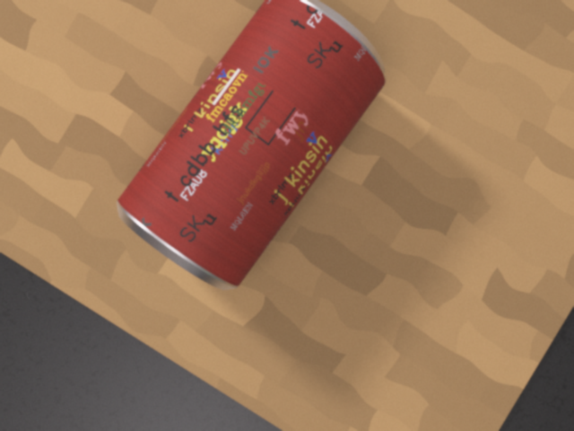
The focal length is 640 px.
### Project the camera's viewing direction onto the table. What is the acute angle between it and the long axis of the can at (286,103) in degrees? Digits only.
33

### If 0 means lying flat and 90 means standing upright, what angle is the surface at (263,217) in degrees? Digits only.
49

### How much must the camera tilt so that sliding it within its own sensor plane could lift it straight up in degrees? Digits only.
88

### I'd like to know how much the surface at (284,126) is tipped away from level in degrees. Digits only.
19

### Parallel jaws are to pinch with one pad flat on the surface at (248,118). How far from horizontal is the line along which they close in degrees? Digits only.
87

